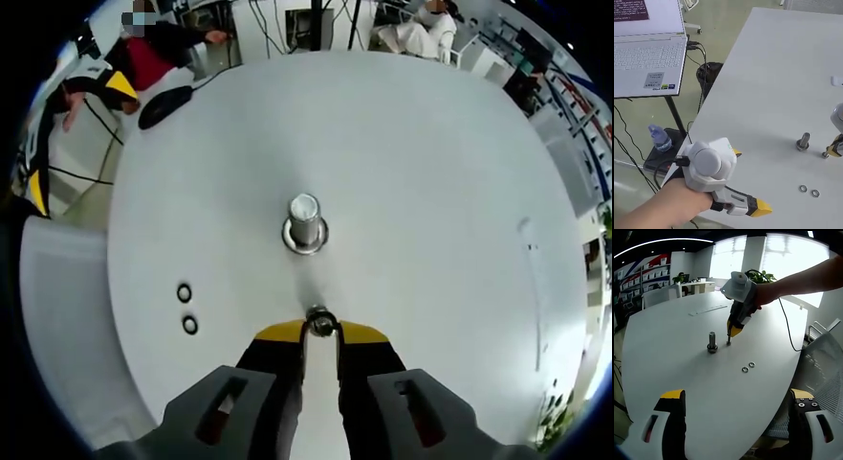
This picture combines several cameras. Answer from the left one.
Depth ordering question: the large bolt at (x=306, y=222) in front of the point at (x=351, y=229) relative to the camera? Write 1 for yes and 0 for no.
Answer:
1
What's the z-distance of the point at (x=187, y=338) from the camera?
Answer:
Roughly 14.5 centimetres from the viewpoint.
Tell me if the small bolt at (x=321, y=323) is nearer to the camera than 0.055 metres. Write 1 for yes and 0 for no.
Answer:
0
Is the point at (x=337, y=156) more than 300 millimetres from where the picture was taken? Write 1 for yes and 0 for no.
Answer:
0
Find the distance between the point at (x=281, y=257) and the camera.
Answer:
16.9 centimetres from the camera.
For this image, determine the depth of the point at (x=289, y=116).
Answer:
That's 21.6 centimetres.
